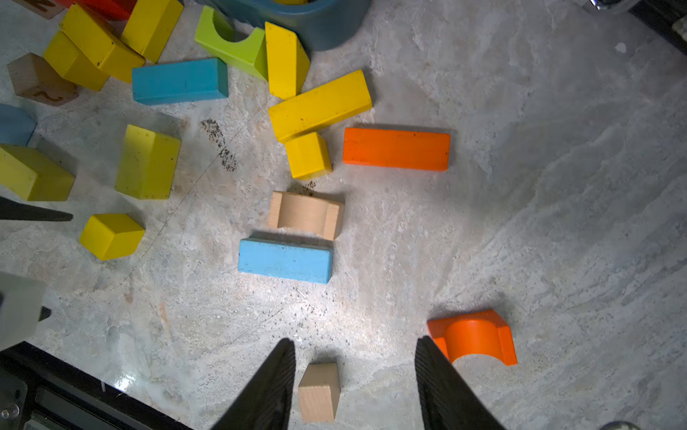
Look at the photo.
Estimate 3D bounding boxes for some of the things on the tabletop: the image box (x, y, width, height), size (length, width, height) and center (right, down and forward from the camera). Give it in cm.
1. wooden arch block: [195, 6, 73, 75]; [6.7, 3.4, 2.8]; [-9.4, -14.0, 21.9] cm
2. natural wooden block: [268, 191, 77, 49]; [6.2, 2.9, 2.9]; [-3.0, 0.0, 21.7] cm

